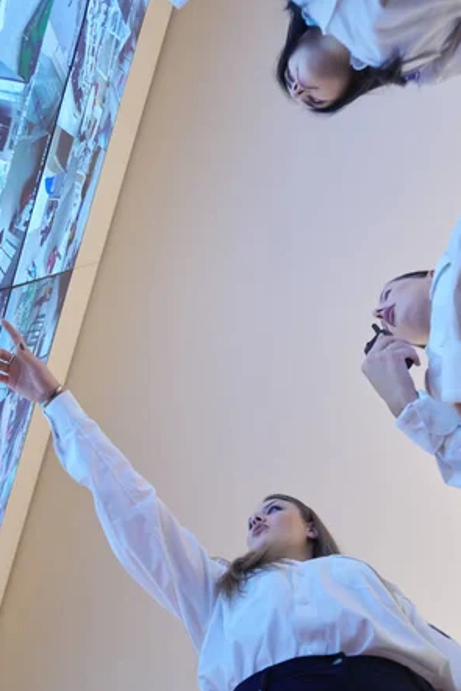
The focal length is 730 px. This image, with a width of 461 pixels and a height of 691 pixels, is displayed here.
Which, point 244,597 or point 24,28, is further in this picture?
point 244,597

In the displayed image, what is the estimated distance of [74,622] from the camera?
2.59m

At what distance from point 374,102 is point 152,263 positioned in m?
0.98

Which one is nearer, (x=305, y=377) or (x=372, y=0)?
(x=372, y=0)

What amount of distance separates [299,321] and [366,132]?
719mm

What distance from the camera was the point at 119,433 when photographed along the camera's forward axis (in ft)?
8.61

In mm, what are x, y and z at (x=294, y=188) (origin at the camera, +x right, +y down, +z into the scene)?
(231, -567, 2629)

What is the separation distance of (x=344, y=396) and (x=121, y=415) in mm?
800

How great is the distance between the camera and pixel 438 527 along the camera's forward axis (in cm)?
271

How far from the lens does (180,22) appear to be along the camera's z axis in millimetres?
2598

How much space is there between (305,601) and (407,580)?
1303 millimetres

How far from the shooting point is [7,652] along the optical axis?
257cm

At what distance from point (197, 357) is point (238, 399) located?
0.21m

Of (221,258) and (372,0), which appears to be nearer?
(372,0)

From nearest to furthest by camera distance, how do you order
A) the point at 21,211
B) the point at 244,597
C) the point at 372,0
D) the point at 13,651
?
the point at 372,0
the point at 21,211
the point at 244,597
the point at 13,651

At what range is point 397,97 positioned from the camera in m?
2.58

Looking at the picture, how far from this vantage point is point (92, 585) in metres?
2.60

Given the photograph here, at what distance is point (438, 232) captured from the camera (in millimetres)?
2610

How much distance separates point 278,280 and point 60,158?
127 cm

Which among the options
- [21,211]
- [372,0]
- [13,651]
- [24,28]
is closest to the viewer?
[372,0]

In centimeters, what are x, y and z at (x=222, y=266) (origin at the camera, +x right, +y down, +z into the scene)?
(-3, -29, 264)

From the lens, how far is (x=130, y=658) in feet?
8.41

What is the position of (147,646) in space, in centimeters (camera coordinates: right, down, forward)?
(-28, 103, 257)
